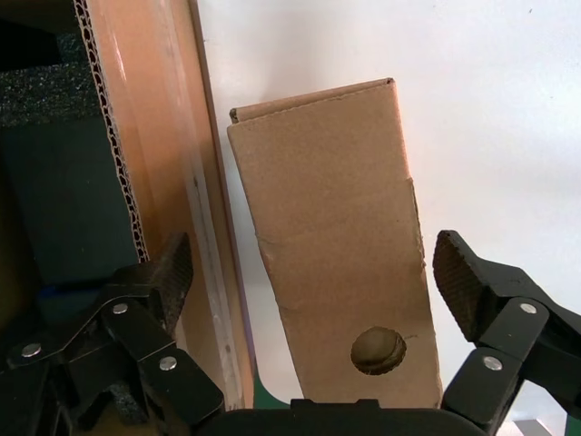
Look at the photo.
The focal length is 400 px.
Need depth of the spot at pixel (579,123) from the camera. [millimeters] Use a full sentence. The depth of the spot at pixel (579,123) is 348 millimeters.
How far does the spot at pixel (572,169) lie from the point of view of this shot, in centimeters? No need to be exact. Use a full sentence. From the viewpoint of this photo, the spot at pixel (572,169) is 36 centimeters away.
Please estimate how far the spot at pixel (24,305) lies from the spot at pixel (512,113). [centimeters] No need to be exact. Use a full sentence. The vector from the spot at pixel (24,305) to the spot at pixel (512,113) has a length of 57 centimeters.
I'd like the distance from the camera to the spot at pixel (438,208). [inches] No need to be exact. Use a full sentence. Along the camera's viewing axis, the spot at pixel (438,208) is 15 inches out.
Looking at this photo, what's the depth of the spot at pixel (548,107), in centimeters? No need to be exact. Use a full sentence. From the viewpoint of this photo, the spot at pixel (548,107) is 34 centimeters away.
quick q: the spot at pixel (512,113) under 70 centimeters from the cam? Yep.
